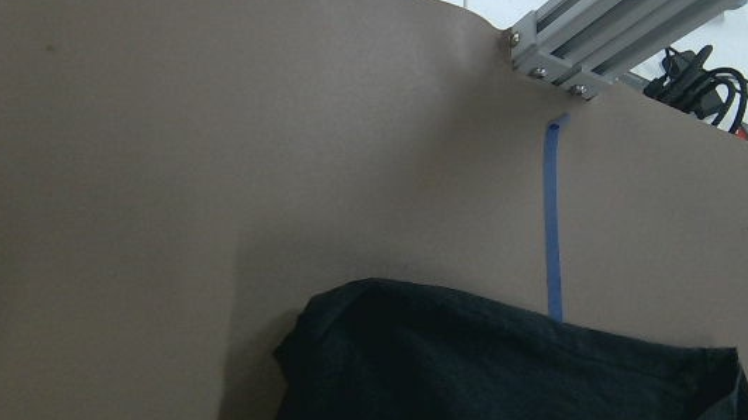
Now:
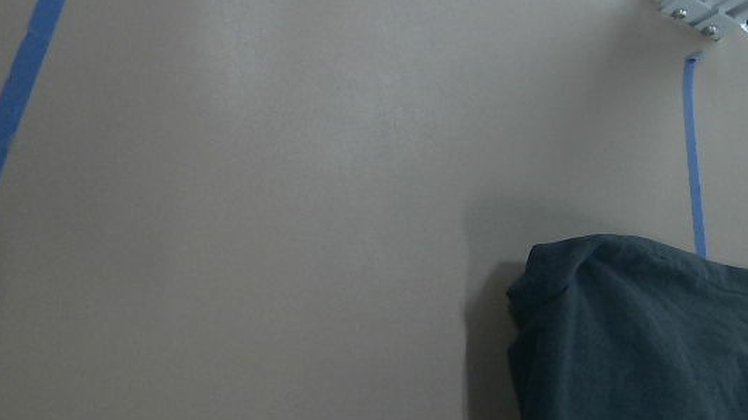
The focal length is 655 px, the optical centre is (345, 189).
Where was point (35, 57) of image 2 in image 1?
out of view
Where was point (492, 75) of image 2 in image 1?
[278, 165]
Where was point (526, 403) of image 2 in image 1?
out of view
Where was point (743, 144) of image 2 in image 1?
[619, 221]
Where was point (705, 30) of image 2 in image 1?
[572, 89]
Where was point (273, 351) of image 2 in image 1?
out of view
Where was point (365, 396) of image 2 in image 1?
out of view
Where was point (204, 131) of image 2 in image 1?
out of view
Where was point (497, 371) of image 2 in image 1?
out of view
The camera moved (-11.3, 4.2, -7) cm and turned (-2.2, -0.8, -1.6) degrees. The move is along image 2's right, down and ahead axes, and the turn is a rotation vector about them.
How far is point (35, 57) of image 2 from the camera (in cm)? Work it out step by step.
Match in image 1: out of view, so can't triangulate
Depth ~ 27.2 cm
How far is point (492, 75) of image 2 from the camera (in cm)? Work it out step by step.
Match in image 1: (278, 165)
Lens distortion: small
Without the rotation = (278, 165) rotated by (2.2, 0.8, 1.6) degrees = (288, 138)
Disparity in x = 288 - 492 = -204 px
Pixels from centre = 288 - 345 = -57 px
Depth = (focal length * move right - pixels from centre * move ahead) / disparity = (655 * (-11.3) - (-57) * (-7)) / (-204) = (-7401.5 - 399) / (-204) = -7800.5 / (-204) = 38.2 cm
